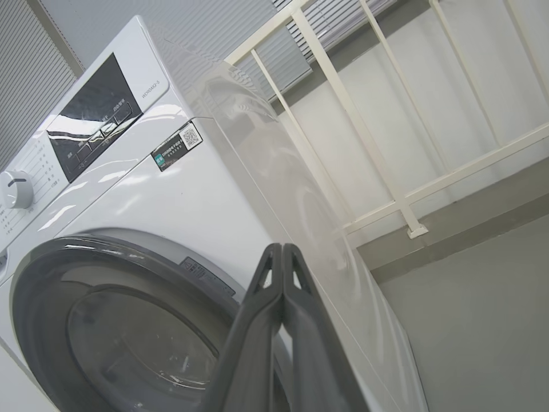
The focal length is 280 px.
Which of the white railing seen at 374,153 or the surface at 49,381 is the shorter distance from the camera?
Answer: It looks like the surface at 49,381 is nearer.
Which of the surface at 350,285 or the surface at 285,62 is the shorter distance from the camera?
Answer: It looks like the surface at 350,285 is nearer.
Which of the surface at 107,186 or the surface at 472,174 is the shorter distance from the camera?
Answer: It looks like the surface at 107,186 is nearer.
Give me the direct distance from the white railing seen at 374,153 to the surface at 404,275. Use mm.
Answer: Somewhere around 458 mm.
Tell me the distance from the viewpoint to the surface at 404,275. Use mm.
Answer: Somewhere near 1032 mm.
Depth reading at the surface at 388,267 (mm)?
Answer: The depth is 1041 mm.
